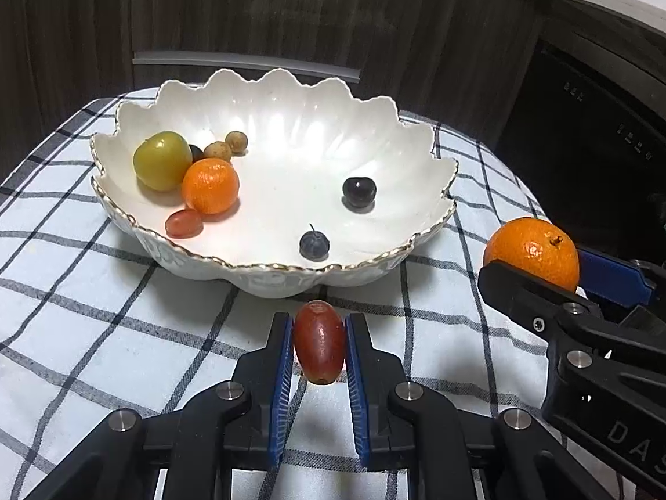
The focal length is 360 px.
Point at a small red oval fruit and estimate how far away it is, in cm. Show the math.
Pixel: (317, 324)
Endpoints: (319, 300), (319, 384)
Size in the image = 384 - 300 = 84 px
Actual size: about 2.9 cm
Distance from the camera = focal length * actual size / size in the image = 360 * 2.9 / 84 = 12.4 cm
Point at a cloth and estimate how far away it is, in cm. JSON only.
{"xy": [47, 321], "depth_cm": 17.9}
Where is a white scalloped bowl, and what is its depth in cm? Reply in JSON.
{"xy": [311, 137], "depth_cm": 36.4}
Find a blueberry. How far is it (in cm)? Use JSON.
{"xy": [359, 190], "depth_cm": 29.1}
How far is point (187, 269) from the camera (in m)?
0.183
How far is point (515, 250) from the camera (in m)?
0.128
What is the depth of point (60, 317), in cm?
18.4
